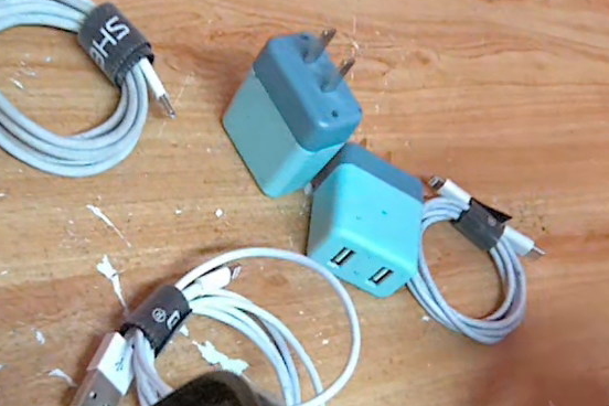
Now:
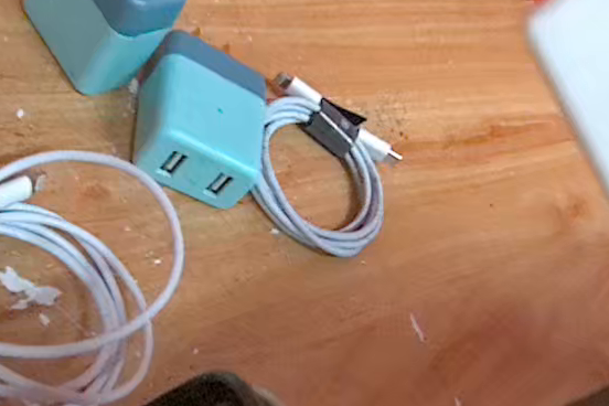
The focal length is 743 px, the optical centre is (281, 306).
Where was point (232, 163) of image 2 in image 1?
[392, 258]
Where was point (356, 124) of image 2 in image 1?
[502, 221]
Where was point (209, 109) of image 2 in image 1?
[374, 211]
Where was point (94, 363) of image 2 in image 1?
out of view
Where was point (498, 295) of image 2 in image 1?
out of view
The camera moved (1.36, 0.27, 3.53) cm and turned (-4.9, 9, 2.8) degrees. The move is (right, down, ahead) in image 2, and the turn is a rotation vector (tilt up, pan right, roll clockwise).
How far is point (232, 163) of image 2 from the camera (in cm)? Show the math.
Match in image 1: (392, 258)
Lens distortion: small, but non-square pixels can throw off triangulation
Depth ≈ 25.1 cm
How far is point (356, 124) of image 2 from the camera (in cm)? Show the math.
Match in image 1: (502, 221)
Lens distortion: small, but non-square pixels can throw off triangulation
Depth ≈ 32.2 cm
